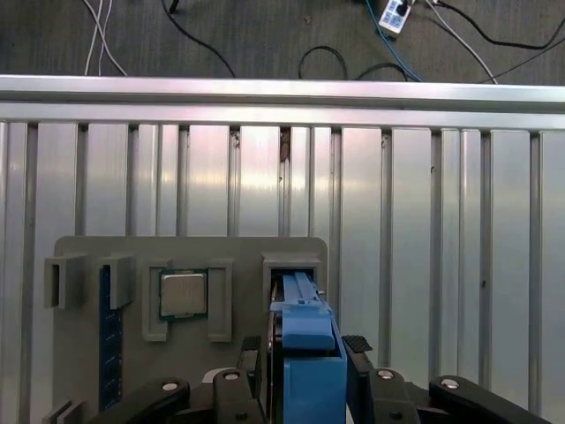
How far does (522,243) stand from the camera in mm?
277

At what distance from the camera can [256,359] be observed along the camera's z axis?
0.124 metres

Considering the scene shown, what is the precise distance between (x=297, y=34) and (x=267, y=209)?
1.039 m

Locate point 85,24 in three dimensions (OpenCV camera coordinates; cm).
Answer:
(-63.7, -62.5, 113.0)

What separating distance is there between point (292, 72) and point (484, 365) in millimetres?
1039

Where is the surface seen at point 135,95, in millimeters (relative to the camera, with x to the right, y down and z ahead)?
(-115, -96, 277)

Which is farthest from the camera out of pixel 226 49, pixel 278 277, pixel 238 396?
pixel 226 49

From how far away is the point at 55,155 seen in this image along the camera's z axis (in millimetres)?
274

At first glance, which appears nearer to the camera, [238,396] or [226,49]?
[238,396]

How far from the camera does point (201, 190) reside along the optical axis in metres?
0.275

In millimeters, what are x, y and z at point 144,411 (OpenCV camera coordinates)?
(-36, 52, 93)

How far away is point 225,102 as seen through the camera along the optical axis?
27.8cm

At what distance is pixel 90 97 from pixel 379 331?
296 mm

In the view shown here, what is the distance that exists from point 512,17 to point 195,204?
137.5cm

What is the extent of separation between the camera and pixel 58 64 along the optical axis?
3.703ft

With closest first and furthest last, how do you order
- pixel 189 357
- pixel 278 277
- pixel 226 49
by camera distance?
1. pixel 278 277
2. pixel 189 357
3. pixel 226 49

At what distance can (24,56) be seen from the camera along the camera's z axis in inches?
44.45

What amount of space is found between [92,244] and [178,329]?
9.2 centimetres

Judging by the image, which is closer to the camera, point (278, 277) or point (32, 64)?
point (278, 277)

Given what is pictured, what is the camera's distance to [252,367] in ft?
0.386

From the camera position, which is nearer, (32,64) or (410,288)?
(410,288)

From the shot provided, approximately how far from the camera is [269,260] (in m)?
0.236

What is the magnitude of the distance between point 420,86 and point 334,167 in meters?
0.095
